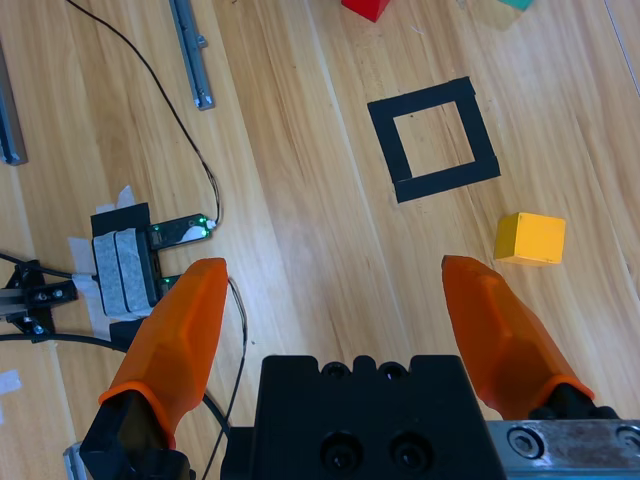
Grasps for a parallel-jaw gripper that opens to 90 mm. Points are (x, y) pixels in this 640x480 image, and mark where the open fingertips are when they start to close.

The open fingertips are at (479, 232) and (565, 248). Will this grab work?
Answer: Yes

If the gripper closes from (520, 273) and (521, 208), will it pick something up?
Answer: Yes

